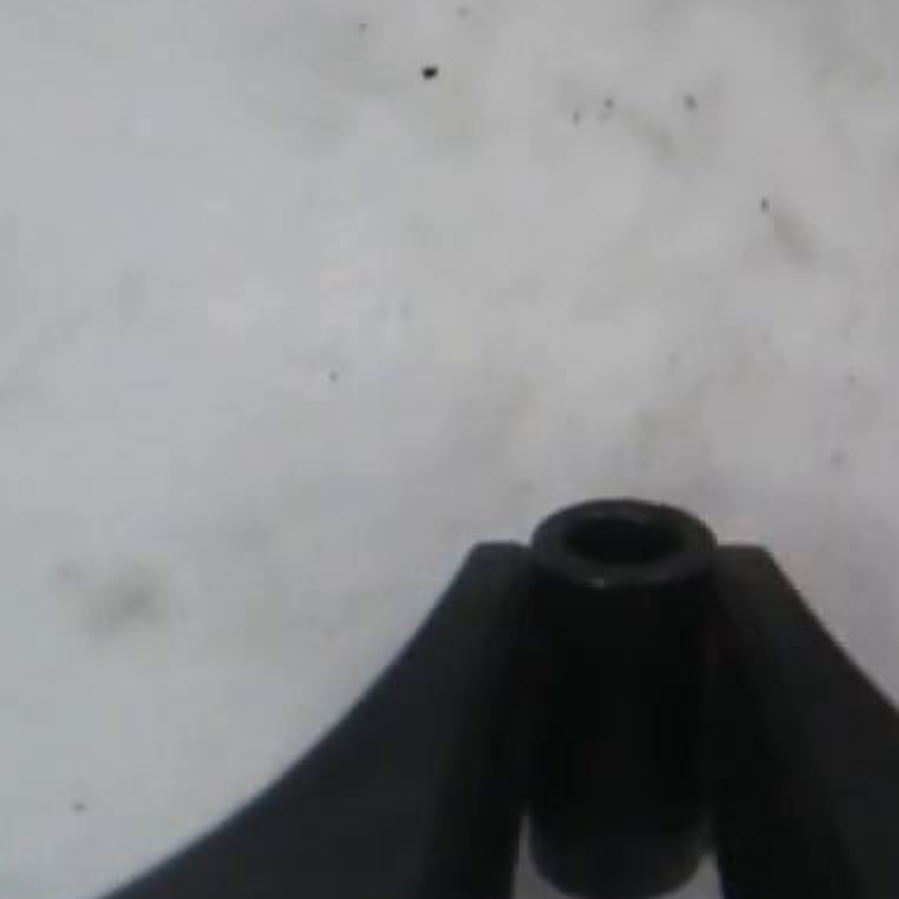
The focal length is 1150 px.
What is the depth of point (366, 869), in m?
0.064
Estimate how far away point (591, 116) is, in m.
0.141
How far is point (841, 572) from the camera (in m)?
0.140
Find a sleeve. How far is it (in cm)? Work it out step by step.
Position in the image: (624, 739)
Endpoints: (537, 702), (709, 703)
Size in the image = sqrt((709 - 537)**2 + (703 - 702)**2) = 172 px
Real size ~ 1.6 cm
Depth = focal length * real size / size in the image = 1150 * 1.6 / 172 = 10.7 cm
